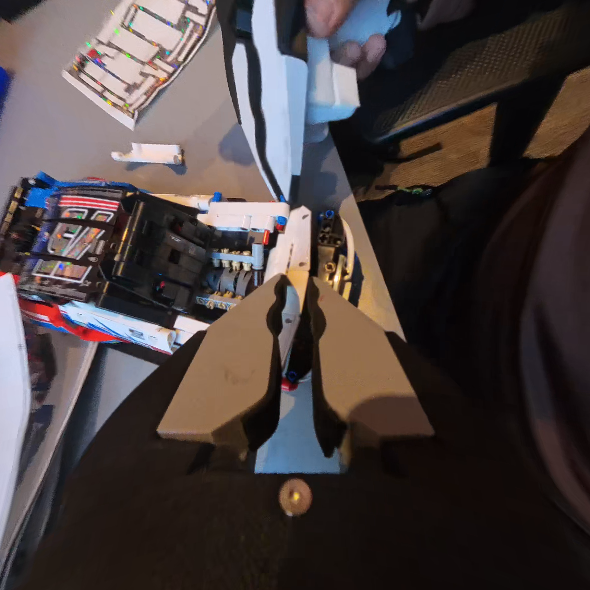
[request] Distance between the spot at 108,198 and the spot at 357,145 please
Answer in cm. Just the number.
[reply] 19.0
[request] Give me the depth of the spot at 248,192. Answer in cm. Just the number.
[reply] 23.6
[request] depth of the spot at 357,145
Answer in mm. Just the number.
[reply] 235
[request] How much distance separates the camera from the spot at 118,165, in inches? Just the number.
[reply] 11.3
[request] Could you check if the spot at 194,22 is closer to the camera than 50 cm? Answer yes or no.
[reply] yes
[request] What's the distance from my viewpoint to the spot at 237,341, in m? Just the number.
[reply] 0.090
